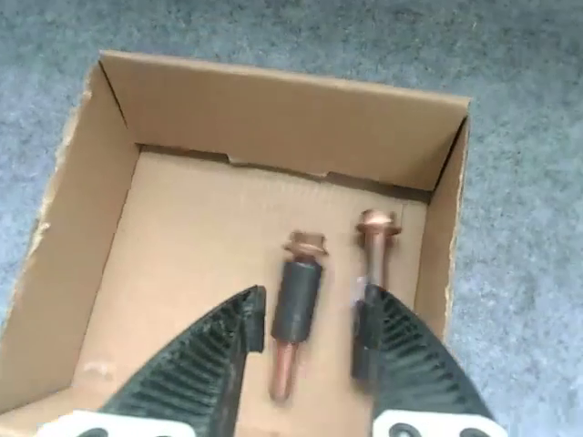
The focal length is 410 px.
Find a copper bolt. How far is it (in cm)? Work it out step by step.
Location: (377, 227)
Endpoints: (367, 272), (382, 212)
Size in pixels = sqrt((382 - 367)^2 + (272 - 212)^2) = 62 px
True size ≈ 2.8 cm
Depth = focal length * true size / size in pixels = 410 * 2.8 / 62 = 18.5 cm
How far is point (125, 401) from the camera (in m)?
0.077
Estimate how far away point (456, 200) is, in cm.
14.9
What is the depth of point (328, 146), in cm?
18.1
